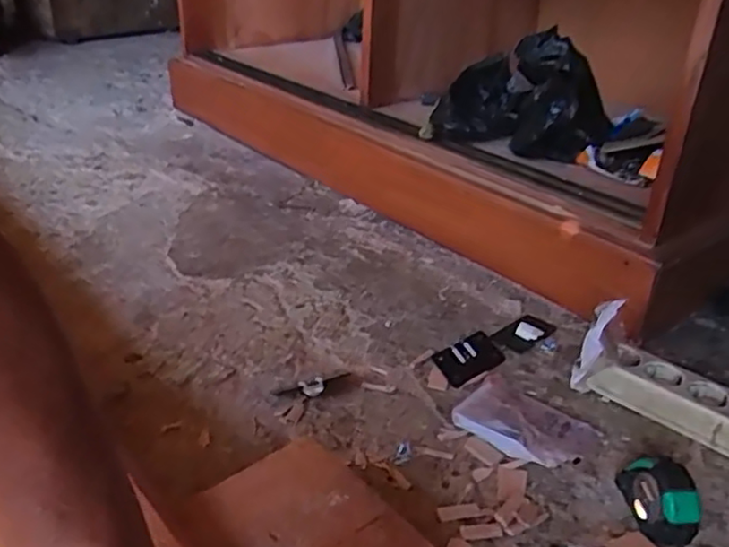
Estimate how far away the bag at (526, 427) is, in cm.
66.5
